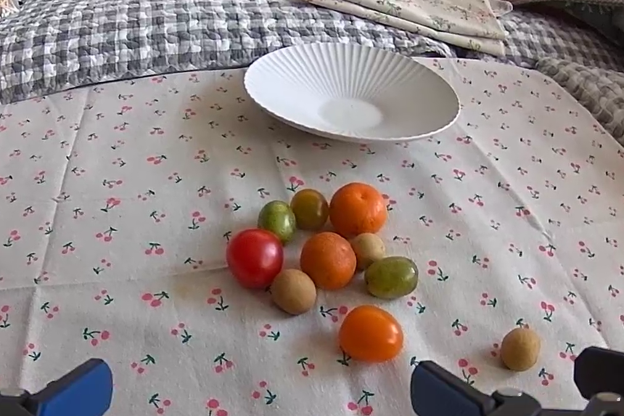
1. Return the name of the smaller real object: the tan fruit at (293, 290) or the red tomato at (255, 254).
the tan fruit
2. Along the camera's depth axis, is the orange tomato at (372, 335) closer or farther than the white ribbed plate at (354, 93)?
closer
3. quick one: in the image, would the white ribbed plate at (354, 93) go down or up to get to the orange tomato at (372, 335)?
down
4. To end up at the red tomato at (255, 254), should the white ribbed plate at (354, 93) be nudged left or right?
left
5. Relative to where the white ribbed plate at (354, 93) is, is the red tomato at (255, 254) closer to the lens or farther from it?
closer
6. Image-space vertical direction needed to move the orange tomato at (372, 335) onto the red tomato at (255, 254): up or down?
up
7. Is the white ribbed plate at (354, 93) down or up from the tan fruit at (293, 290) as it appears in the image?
up
